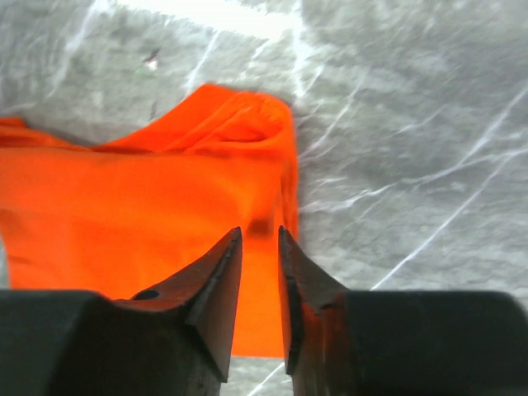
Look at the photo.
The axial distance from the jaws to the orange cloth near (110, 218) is 4.6 cm.
